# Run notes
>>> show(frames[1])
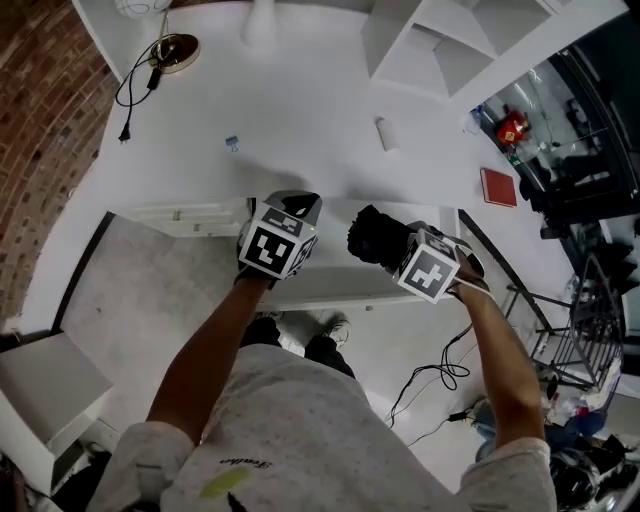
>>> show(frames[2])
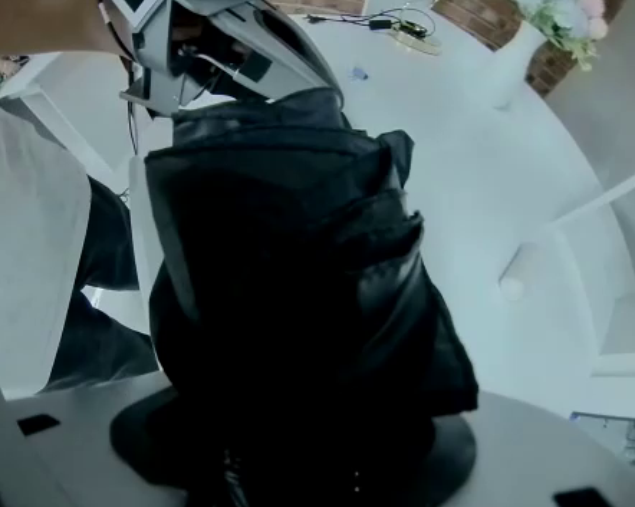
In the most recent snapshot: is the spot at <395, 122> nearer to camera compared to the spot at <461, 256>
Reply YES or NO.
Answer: NO
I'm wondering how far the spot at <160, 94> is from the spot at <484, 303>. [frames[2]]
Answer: 38.9 cm
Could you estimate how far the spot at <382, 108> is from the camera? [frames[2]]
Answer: 27.6 cm
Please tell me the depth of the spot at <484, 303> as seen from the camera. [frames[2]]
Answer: 20.5 cm
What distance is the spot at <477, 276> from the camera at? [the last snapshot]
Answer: 21.3 cm
